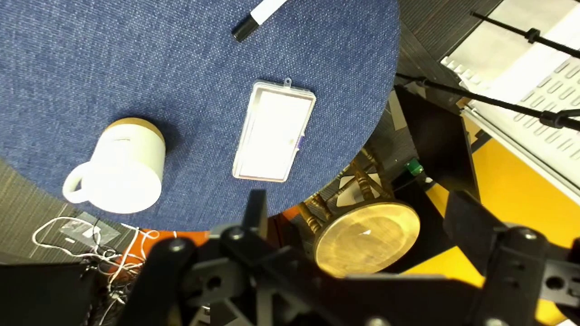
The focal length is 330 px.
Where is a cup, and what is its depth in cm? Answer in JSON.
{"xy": [119, 178], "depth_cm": 39.4}
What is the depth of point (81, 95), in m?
0.441
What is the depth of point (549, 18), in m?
1.172
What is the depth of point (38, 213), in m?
1.441
